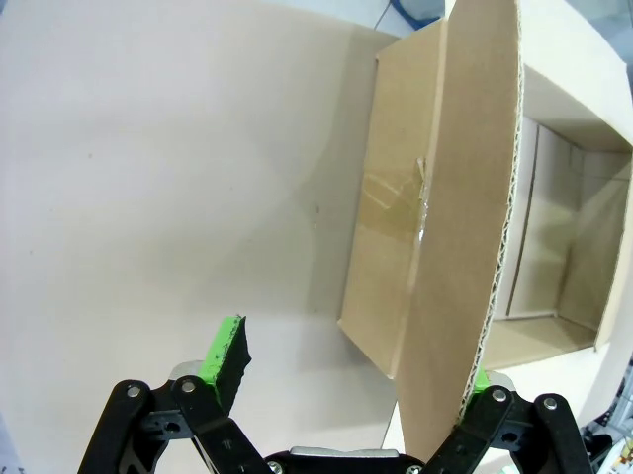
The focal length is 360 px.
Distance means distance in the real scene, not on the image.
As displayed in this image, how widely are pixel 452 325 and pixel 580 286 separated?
15.79 inches

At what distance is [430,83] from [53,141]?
0.284m

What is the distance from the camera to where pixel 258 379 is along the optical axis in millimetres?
316

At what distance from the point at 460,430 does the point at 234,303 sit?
0.236 metres

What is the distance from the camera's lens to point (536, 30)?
0.232 m

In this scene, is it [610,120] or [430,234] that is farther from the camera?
[610,120]

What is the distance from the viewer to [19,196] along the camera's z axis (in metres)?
0.222

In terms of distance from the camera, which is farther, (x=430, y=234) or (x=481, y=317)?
(x=430, y=234)

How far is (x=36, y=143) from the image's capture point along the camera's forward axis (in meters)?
0.219

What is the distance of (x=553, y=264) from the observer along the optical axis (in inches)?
16.03

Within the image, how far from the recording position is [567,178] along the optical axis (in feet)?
1.288

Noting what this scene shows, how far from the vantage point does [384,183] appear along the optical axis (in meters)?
0.265

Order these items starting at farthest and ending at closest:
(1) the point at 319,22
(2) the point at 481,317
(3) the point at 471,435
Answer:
(1) the point at 319,22 > (2) the point at 481,317 > (3) the point at 471,435

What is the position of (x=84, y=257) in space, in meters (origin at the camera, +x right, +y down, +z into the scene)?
(-0.188, 0.012, 0.250)

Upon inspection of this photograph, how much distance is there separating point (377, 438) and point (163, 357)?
260mm

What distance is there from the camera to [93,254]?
0.252 metres

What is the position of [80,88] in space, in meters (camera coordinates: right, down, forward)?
(-0.187, -0.122, 0.223)

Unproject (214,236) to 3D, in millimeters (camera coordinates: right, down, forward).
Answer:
(-82, -5, 280)

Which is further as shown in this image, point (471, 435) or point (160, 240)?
point (160, 240)

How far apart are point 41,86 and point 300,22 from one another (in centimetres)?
22.6

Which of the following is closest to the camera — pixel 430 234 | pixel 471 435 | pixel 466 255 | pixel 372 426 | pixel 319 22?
pixel 471 435

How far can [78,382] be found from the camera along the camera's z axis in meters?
0.263

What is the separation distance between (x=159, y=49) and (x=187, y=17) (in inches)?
1.40
